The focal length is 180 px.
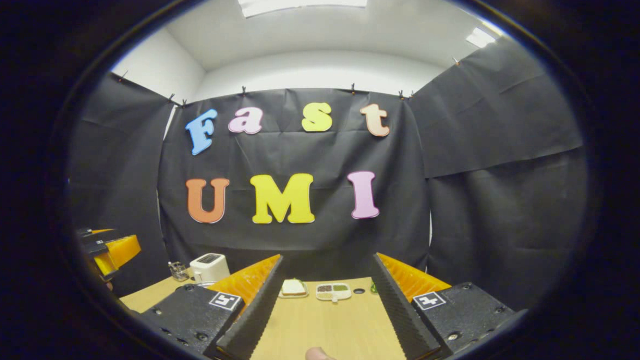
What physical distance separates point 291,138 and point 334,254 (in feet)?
2.761

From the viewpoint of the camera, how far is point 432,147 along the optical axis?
96.7 centimetres

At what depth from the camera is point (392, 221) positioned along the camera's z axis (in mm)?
1023

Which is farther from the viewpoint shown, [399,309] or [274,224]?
[274,224]

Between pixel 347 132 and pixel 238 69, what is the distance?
149.9 centimetres

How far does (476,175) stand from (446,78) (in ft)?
2.319

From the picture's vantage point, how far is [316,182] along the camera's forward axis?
102.3 centimetres

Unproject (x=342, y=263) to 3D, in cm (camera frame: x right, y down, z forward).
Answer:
(13.3, 57.5, 94.4)

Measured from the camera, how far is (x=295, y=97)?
3.653 ft

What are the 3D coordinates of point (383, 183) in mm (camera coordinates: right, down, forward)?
(397, 24, 1042)

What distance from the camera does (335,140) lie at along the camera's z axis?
108.9 centimetres

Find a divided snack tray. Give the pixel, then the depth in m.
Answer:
(333, 291), 0.652 m

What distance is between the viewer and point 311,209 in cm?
99.4

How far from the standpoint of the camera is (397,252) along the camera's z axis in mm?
966

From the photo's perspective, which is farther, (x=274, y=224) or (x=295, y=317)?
(x=274, y=224)

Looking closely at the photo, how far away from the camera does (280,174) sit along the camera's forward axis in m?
1.012

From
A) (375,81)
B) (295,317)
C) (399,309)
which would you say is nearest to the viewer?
(399,309)

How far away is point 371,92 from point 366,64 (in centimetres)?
53.8
